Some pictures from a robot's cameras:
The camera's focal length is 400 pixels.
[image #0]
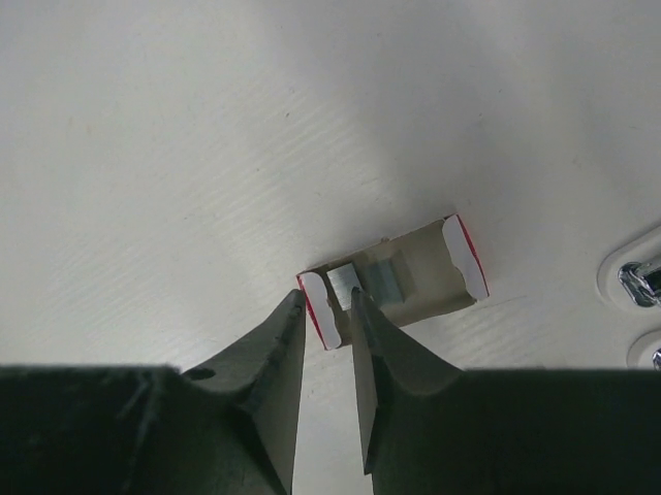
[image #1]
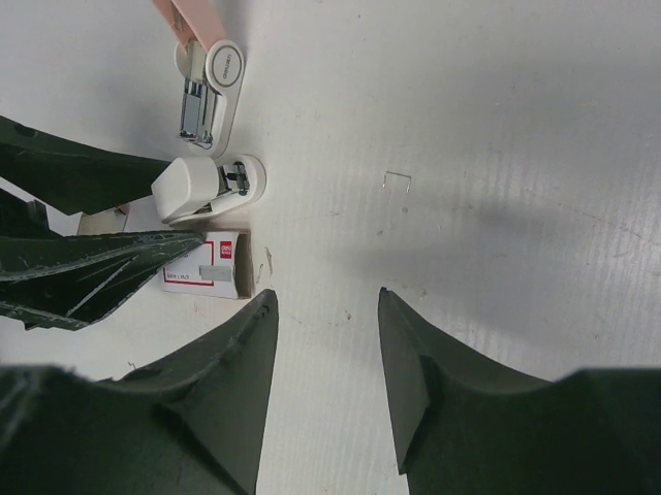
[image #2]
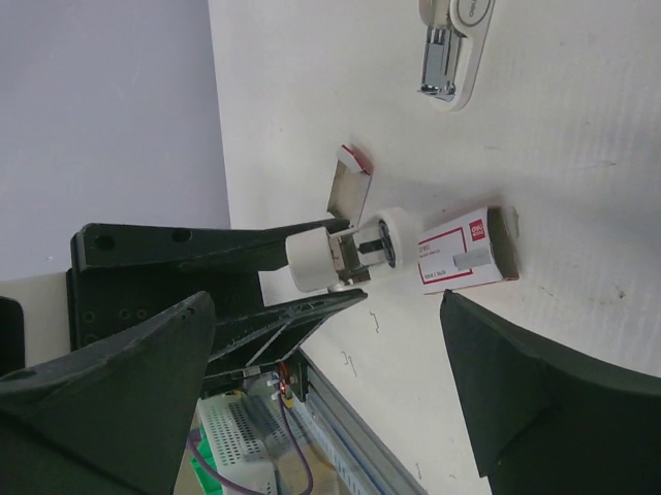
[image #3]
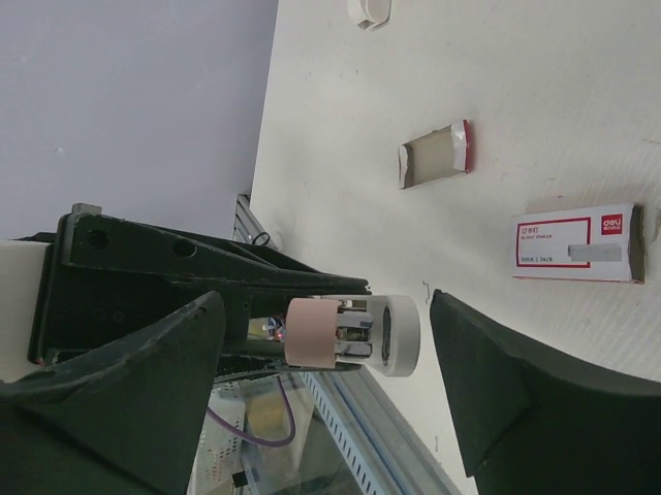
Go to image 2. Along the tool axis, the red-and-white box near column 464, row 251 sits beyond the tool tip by 57 millimeters.
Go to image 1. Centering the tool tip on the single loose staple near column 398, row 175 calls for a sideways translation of 32 millimeters to the right.
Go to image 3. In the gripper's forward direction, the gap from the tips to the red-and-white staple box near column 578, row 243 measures 56 millimeters.
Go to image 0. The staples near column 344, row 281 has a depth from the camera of 184 millimeters.
